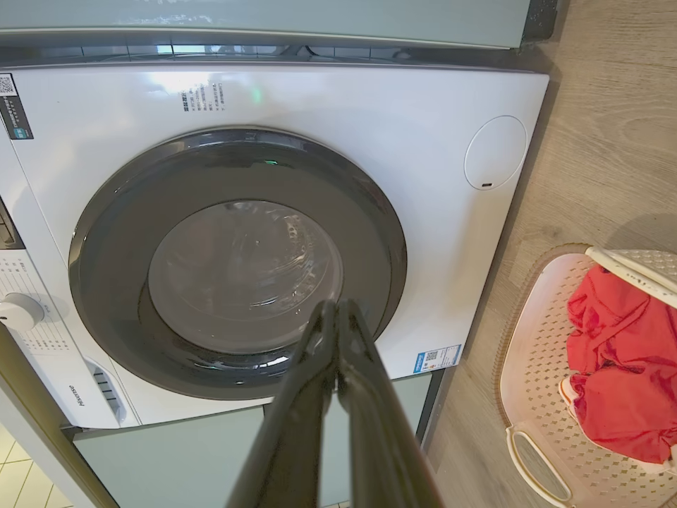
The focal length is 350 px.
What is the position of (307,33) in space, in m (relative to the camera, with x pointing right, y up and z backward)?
(-0.038, 0.267, -0.414)

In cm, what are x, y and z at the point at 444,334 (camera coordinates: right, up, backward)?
(22.3, -17.0, -74.2)

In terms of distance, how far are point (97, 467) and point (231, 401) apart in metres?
0.323

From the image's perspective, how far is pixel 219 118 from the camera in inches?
16.62

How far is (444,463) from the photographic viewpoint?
0.994 metres

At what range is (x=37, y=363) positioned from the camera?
53.7 centimetres

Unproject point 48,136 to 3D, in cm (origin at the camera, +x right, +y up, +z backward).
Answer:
(-33.9, 13.7, -38.8)

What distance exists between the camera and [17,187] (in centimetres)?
40.6

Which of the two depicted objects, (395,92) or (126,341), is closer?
(395,92)

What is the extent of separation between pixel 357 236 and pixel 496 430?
0.558 meters

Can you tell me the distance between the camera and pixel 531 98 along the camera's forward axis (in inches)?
20.37

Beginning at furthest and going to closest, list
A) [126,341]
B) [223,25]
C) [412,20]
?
[126,341] → [412,20] → [223,25]

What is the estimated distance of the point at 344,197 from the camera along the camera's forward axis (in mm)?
475

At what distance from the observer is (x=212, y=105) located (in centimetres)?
41.5

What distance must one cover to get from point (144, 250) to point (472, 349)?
2.303 feet

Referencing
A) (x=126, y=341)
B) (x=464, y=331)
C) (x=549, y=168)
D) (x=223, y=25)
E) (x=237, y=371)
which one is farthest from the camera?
(x=464, y=331)

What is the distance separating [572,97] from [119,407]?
91.8cm

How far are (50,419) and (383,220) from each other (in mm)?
683

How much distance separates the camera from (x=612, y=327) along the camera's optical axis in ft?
1.313

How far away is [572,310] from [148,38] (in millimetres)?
612

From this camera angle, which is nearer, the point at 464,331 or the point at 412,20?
the point at 412,20

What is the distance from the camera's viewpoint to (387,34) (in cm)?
43.6

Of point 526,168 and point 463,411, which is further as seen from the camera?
point 463,411
